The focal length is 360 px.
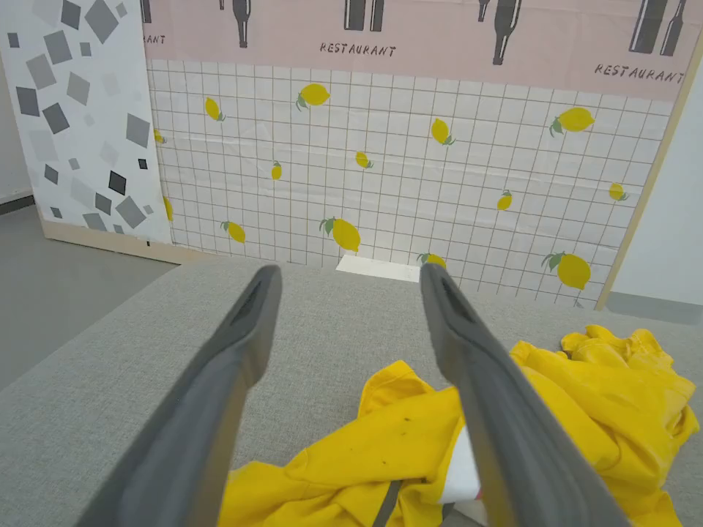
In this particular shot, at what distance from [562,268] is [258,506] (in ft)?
3.038

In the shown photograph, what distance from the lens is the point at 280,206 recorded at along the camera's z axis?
983 mm

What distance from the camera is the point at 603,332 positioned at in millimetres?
349

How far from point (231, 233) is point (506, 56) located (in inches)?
32.59

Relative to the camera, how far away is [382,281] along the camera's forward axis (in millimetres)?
476

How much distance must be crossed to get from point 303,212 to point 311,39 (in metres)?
0.417

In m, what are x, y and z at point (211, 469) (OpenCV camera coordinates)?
(-0.025, 0.036, 0.062)

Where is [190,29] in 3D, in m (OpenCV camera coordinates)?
(-0.390, -0.569, 0.819)

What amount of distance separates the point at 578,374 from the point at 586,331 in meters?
0.143

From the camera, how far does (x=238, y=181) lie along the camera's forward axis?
972mm

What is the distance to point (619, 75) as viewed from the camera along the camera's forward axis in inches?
28.03

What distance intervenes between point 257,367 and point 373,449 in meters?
0.135

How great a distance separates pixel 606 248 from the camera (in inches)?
33.81

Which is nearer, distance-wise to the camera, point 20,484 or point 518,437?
point 518,437

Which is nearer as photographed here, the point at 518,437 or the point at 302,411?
the point at 518,437

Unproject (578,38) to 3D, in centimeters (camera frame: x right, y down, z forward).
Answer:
(45.6, -45.2, 69.9)

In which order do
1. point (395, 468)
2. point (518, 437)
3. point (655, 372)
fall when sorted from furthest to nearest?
1. point (655, 372)
2. point (395, 468)
3. point (518, 437)

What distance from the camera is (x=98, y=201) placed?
1092 millimetres

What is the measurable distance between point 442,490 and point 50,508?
0.228 m

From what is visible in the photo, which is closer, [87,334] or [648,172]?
[87,334]

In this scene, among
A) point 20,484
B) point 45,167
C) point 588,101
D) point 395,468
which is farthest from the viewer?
point 45,167

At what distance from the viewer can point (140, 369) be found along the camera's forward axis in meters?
0.300

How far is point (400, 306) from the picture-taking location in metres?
0.410
